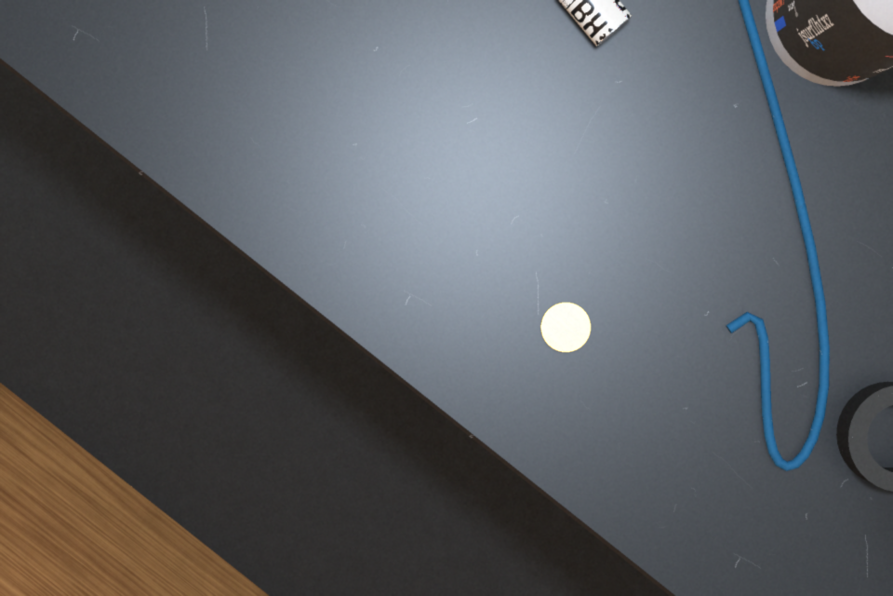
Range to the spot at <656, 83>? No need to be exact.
0.64 m
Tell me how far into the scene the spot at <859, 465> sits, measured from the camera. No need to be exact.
0.62 m
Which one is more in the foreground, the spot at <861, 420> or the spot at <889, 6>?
The spot at <889, 6>
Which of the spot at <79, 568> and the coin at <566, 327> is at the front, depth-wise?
The coin at <566, 327>
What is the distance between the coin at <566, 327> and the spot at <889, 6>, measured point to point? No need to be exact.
0.21 m
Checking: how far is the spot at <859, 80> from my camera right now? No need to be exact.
0.62 m
